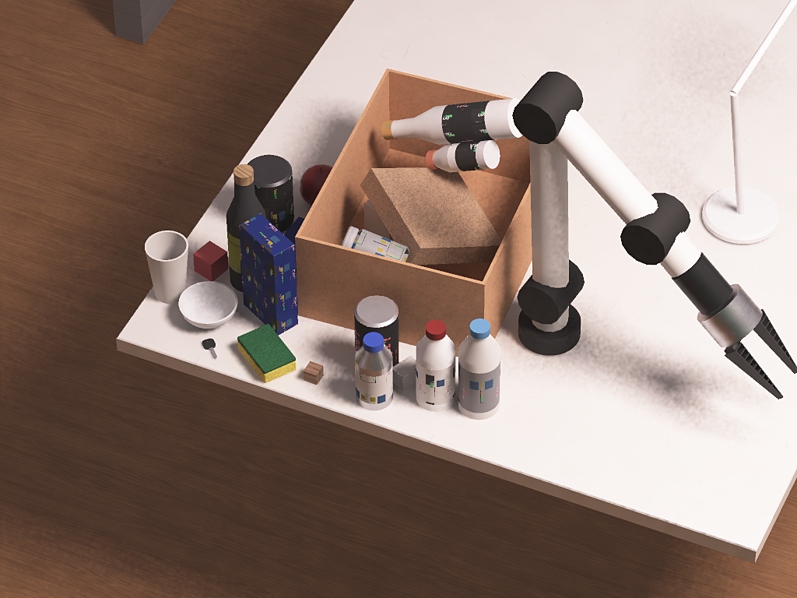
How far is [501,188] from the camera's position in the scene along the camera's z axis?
17.380 ft

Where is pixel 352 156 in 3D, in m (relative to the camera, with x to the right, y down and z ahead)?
(-0.072, -0.220, 5.160)

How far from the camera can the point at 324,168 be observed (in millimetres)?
5242

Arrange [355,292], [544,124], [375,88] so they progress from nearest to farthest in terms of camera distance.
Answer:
[544,124], [355,292], [375,88]

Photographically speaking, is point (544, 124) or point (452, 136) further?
point (452, 136)

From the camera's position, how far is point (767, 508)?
4832mm

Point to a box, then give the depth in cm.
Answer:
(431, 215), 509.1 cm

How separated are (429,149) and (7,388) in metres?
0.968

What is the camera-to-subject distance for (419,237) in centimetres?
503.6

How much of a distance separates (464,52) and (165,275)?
2.457ft

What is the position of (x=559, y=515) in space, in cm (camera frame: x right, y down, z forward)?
(27.1, 36.4, 561.5)

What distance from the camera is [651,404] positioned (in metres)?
4.975

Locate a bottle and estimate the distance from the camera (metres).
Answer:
[435,368], 4.900 metres

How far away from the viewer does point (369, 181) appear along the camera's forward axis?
5107 millimetres

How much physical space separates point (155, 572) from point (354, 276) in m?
0.796

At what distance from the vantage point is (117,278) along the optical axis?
6.011m

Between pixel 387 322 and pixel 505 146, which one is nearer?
pixel 387 322

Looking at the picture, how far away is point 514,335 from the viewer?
5.077 m

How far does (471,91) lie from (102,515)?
1.010 metres
